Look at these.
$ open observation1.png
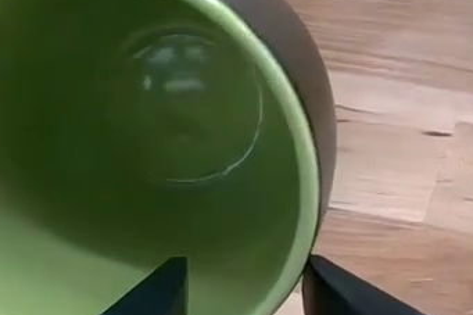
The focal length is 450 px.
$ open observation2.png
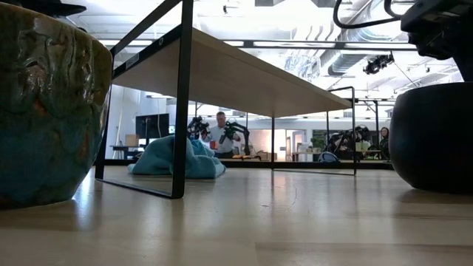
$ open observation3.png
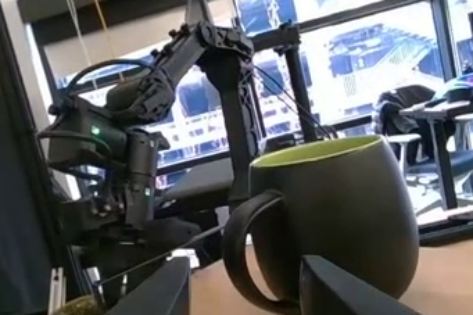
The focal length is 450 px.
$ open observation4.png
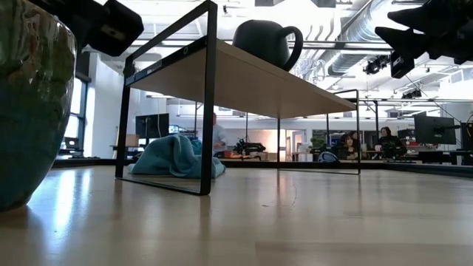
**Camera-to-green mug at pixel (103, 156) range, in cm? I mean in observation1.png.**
I'd say 16.2 cm.

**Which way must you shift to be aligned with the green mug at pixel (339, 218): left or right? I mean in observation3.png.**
For the green mug at pixel (339, 218), it's right.

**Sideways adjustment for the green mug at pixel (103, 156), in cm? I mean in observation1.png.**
It comes to 4.9 cm to the left.

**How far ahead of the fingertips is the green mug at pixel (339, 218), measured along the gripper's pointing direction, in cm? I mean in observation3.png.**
13.3 cm from the fingertips.

